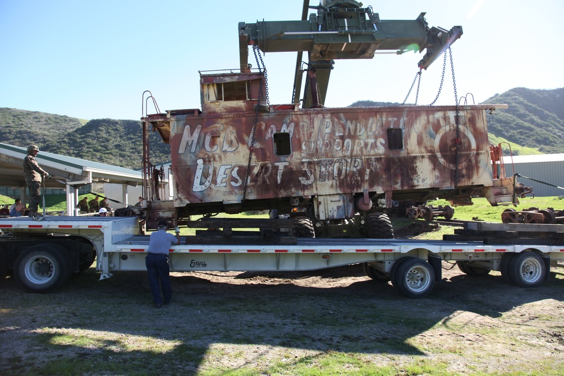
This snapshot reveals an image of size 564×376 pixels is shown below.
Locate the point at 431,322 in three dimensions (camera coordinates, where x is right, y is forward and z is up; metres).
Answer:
(2.64, 7.07, -2.37)

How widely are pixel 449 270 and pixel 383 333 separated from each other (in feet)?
19.1

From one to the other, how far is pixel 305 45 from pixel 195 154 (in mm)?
4382

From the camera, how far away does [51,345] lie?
18.8ft

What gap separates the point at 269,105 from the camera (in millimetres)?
9945

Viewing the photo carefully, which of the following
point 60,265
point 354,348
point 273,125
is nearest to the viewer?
point 354,348

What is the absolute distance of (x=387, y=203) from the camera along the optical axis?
1064 cm

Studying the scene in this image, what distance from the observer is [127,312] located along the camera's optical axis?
24.5 feet

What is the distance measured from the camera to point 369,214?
11977mm

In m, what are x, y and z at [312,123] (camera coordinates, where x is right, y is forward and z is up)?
(0.76, 10.11, 1.63)

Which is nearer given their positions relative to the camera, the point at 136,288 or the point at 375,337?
the point at 375,337

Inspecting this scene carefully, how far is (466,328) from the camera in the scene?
6.88m

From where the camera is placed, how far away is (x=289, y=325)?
6.92 metres

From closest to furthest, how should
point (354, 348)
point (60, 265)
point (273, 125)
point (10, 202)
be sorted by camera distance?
point (354, 348), point (60, 265), point (273, 125), point (10, 202)

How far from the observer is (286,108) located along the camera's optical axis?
10109 mm

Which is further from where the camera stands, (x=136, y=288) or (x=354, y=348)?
(x=136, y=288)

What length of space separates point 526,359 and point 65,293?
338 inches

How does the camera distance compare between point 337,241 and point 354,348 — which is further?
point 337,241

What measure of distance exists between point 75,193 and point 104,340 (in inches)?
525

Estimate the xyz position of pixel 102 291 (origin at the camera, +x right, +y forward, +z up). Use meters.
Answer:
(-3.99, 8.96, -2.30)

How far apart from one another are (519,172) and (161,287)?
139ft

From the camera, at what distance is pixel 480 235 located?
10.2 meters

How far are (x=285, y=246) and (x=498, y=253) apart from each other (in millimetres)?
5173
